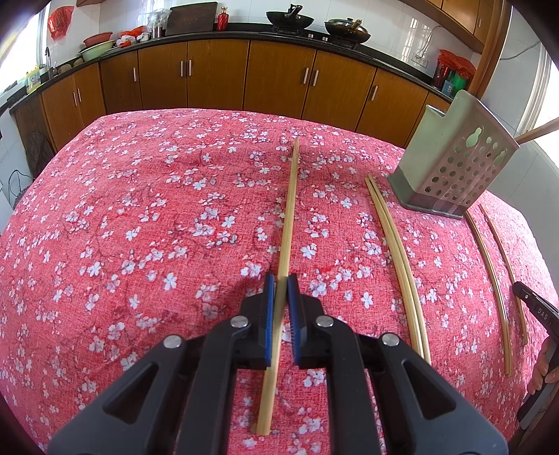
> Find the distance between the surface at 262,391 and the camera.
3.5 inches
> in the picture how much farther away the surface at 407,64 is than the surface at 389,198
39.9 inches
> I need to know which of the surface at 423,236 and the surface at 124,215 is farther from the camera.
the surface at 423,236
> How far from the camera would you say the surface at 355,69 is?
38.2 inches
